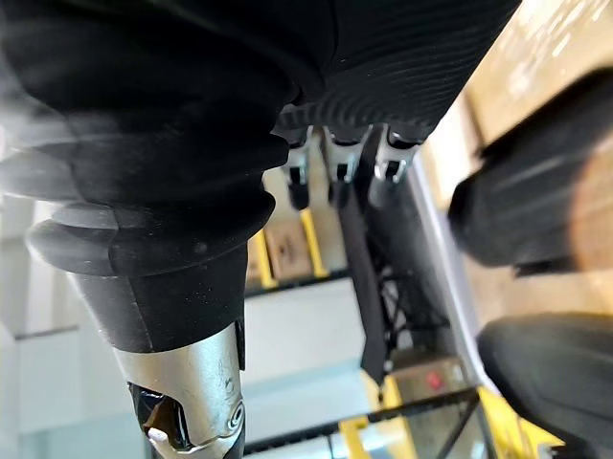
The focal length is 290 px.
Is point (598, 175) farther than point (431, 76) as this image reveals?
Yes

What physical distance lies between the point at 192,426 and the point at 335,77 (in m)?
0.10

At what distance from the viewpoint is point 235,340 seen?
82 mm

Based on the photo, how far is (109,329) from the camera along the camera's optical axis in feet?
0.22

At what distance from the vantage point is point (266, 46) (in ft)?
0.16

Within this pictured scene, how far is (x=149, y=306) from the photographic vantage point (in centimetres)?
6.3

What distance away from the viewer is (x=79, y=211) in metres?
0.06

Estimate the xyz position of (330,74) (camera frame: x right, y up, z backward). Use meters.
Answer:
(0.008, 0.038, -0.066)

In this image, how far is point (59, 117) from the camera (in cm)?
4.4

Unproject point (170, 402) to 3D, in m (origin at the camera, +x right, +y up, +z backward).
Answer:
(-0.033, -0.042, -0.076)

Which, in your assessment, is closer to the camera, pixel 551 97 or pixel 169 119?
pixel 169 119

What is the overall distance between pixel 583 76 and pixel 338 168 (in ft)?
0.76

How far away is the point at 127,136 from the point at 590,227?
33.6 centimetres

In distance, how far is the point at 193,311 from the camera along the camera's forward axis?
0.223 ft

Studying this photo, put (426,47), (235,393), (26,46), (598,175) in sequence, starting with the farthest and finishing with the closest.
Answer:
(598,175)
(235,393)
(426,47)
(26,46)

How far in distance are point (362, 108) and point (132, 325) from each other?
3.20 inches

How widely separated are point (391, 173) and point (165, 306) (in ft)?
0.41

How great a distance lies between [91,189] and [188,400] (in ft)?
0.19

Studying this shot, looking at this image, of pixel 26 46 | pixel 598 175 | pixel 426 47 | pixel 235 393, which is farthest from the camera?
pixel 598 175

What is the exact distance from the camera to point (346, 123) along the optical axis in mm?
92

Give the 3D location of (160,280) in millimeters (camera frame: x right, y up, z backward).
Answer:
(-29, -8, -61)

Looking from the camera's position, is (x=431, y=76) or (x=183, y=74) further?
(x=431, y=76)

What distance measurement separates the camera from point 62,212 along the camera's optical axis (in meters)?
0.06
